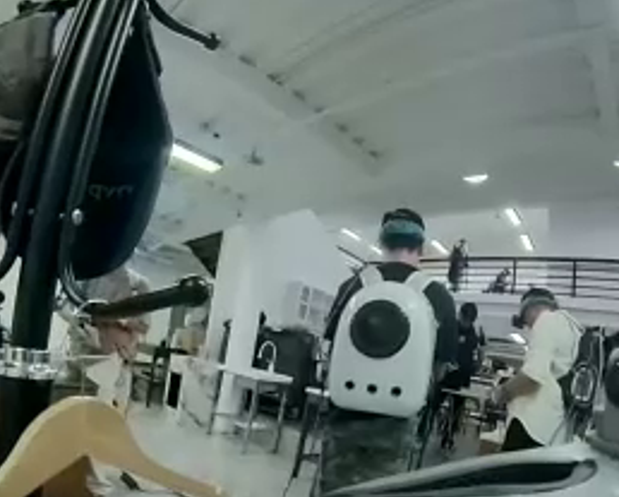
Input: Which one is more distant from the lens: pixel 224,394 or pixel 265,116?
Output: pixel 224,394
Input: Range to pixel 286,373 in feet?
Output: 11.8 feet
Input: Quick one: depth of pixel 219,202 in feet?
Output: 15.4 feet
